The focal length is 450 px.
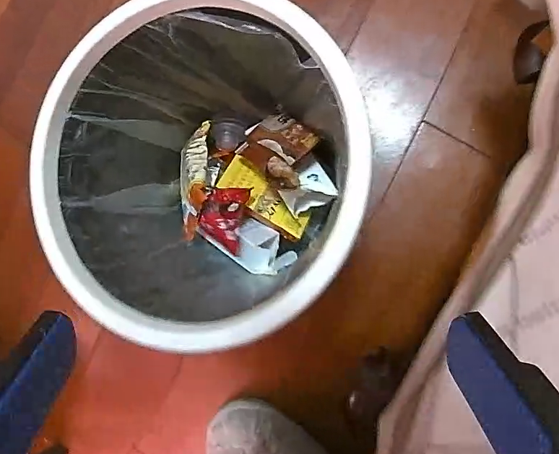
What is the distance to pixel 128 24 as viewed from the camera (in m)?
0.288

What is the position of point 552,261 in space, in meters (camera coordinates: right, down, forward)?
(0.118, 0.017, 0.167)

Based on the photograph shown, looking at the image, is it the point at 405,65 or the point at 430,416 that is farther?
the point at 405,65

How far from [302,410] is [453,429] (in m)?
0.405

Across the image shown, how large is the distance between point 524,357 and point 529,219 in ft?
0.305

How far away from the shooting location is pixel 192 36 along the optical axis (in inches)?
12.23

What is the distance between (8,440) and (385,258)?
482 mm

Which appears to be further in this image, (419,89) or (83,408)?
(83,408)

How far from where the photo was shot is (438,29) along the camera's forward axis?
1.634ft

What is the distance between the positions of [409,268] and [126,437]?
0.471 m

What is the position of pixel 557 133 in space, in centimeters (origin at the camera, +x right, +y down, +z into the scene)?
(16.1, -5.0, 21.7)

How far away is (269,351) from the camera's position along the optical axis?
546mm

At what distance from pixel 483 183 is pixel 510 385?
468mm

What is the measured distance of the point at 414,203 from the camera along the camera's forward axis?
51.1 centimetres

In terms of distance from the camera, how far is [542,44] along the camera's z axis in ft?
0.914

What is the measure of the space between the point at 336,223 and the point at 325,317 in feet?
0.998

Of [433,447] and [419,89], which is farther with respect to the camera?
[419,89]

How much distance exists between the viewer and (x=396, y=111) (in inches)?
20.16

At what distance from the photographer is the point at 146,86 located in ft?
1.172

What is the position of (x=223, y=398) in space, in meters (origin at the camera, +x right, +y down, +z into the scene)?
(-0.072, 0.229, 0.559)

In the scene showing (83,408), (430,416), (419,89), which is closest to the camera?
(430,416)

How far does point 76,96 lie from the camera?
12.19 inches

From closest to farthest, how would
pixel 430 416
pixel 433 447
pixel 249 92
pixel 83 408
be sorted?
1. pixel 433 447
2. pixel 430 416
3. pixel 249 92
4. pixel 83 408
